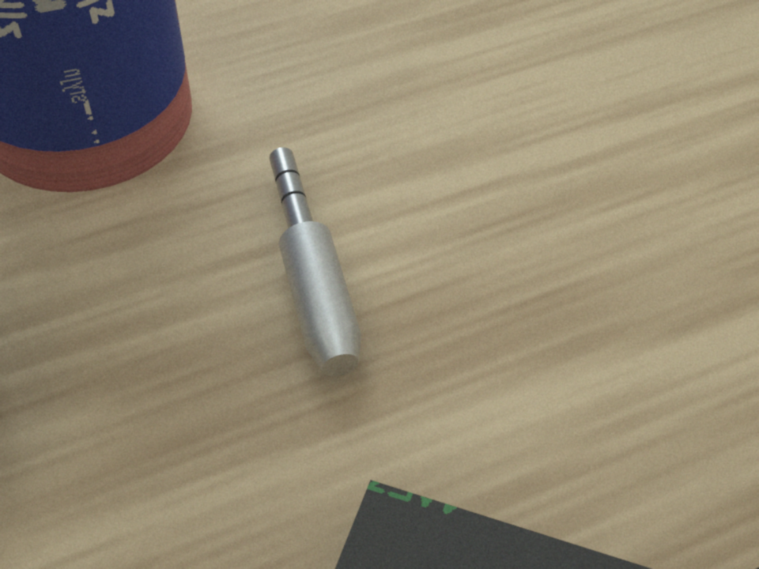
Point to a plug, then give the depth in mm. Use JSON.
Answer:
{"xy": [315, 276], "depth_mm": 263}

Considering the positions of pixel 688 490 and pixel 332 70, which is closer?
pixel 688 490

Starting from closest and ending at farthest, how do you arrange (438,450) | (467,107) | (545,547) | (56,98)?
(545,547), (438,450), (56,98), (467,107)

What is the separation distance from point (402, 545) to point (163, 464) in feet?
0.19

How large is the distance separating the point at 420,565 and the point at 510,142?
0.13m

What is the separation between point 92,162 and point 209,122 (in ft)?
0.12

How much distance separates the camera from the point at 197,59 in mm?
328

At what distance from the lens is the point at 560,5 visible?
34.3 centimetres

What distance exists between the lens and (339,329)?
0.834 feet

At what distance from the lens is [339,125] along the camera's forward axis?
0.31 meters

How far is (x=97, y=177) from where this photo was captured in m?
0.29

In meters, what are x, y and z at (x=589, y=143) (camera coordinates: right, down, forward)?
(0.056, -0.038, 0.308)

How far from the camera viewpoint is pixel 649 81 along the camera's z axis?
0.32 m

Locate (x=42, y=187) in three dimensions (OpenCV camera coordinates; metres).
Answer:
(-0.087, -0.025, 0.296)

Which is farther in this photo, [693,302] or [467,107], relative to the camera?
[467,107]

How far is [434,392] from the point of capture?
0.26 metres

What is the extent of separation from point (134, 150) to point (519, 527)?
0.14m

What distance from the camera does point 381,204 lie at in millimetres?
294
